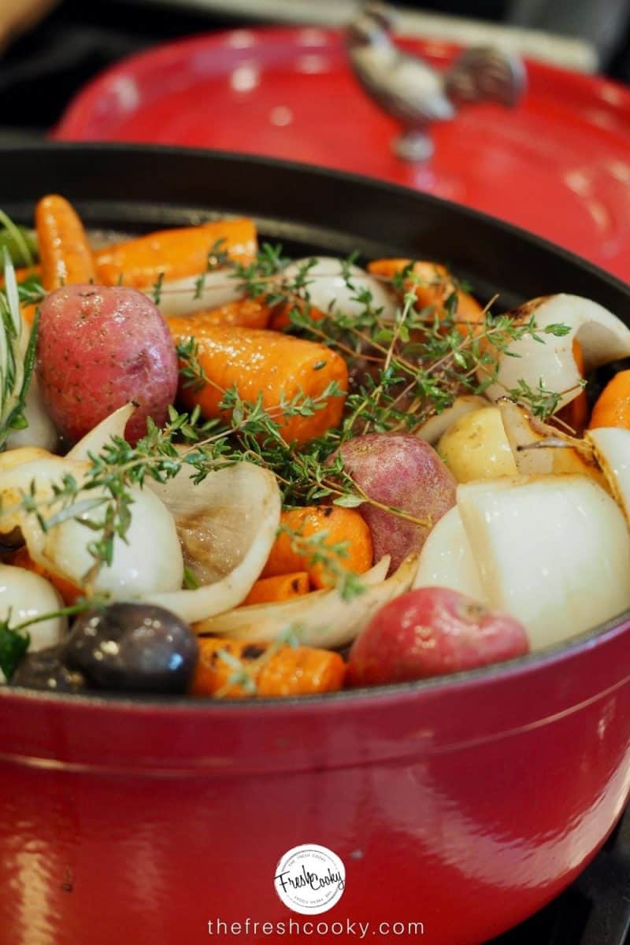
> Determine the additional camera distance of the yellow potato at 477,447 over the onion wedge at 316,610. (in centimetres) Leave out the unit.
7.3
> Determine the additional camera distance of the carrot at 264,374 over the red potato at 431,639. (in centimetres) Leave out the unit.
12.1
> In this picture, how far from the camera is pixel 516,530? (in centimetres) Leave out the unit.
45.5
> Pixel 613,345 or pixel 498,558, which one's closer?
pixel 498,558
